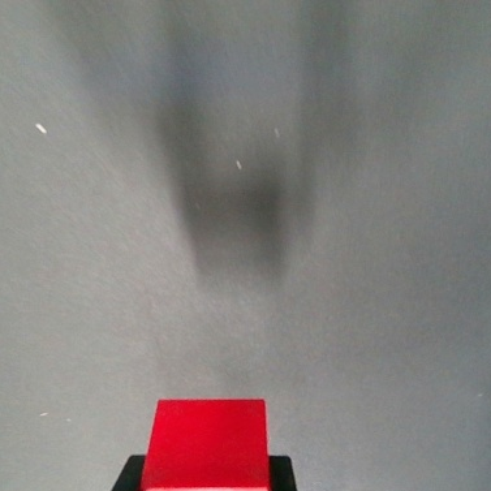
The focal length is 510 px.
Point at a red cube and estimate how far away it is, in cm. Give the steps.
Pixel: (206, 485)
Edges: (142, 480), (268, 480)
Span in the image = 268 - 142 = 126 px
Physical span ≈ 3.5 cm
Depth = focal length × physical span / span in the image = 510 × 3.5 / 126 = 14.2 cm
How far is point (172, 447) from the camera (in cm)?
15.2
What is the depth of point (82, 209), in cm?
19.0
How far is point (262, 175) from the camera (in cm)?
18.6
